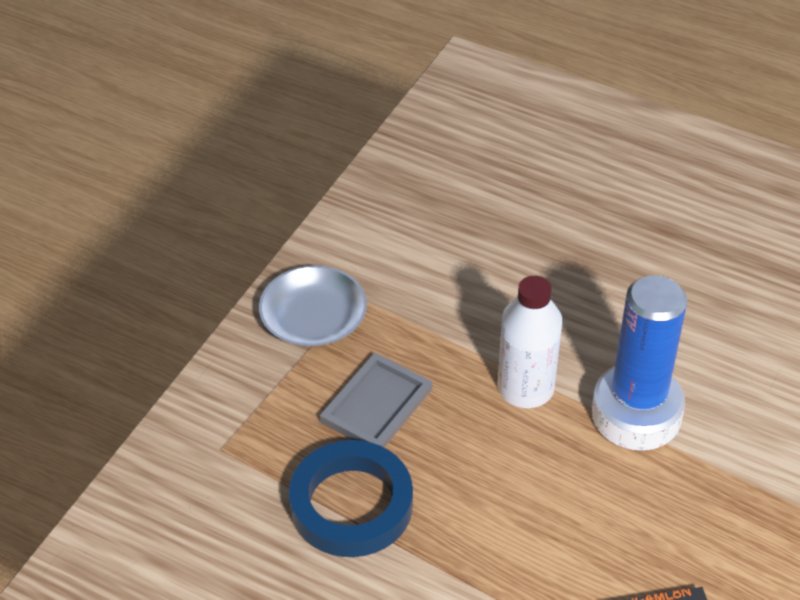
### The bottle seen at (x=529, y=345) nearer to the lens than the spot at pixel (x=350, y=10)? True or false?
true

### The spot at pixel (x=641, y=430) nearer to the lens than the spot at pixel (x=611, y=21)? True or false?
true

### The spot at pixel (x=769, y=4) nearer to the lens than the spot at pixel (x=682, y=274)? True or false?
false

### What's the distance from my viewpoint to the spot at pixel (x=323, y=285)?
Somewhere near 1.55 meters.

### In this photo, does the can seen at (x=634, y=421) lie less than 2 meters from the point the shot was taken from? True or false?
true

